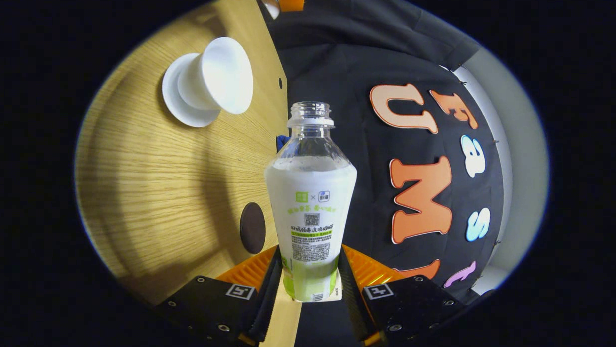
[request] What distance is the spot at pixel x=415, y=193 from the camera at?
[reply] 351 mm
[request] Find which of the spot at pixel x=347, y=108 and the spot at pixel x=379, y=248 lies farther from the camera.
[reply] The spot at pixel x=347, y=108
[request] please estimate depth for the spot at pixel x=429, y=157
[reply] 357 mm
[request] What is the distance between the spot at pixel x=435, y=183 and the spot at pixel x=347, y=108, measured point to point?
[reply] 356 mm
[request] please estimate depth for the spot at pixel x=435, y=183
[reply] 343 mm
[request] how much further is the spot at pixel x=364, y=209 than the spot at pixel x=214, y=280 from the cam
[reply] 320 mm
